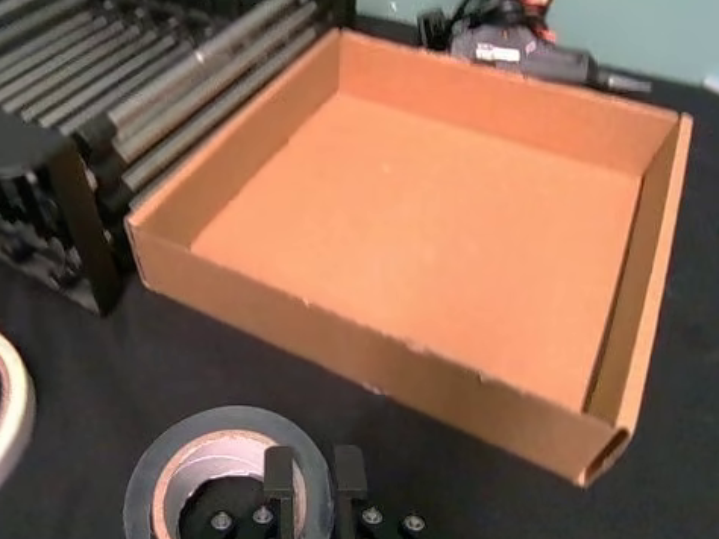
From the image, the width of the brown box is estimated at 8 in.
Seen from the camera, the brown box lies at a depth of 12 in.
